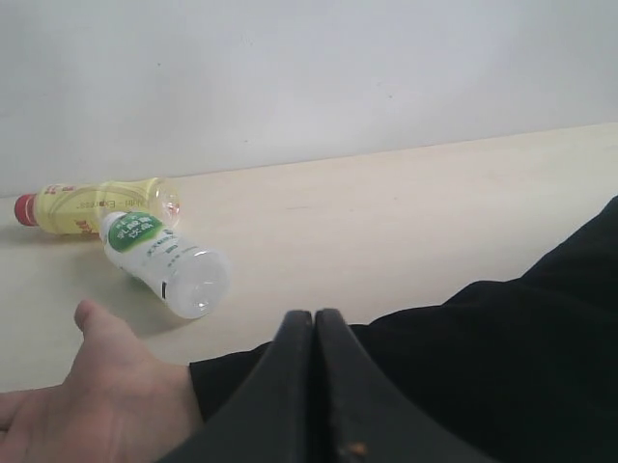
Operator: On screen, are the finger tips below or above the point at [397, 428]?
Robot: above
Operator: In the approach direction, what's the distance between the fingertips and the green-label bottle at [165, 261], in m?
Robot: 0.253
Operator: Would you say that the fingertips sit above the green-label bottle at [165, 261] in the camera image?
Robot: no
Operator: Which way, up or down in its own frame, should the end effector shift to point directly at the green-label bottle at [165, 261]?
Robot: down
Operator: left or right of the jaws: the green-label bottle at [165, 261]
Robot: left
